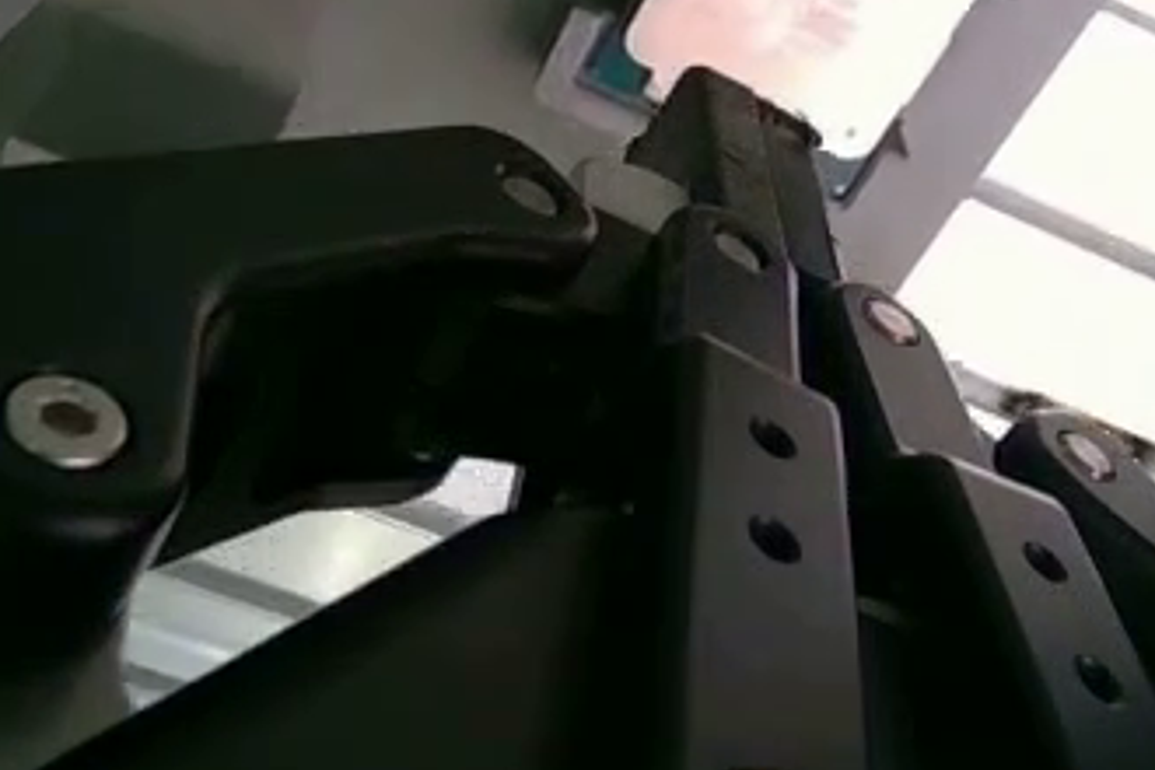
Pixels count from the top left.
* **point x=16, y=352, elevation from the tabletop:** 15 centimetres
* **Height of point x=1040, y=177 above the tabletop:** 0 centimetres
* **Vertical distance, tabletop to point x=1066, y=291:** 0 centimetres
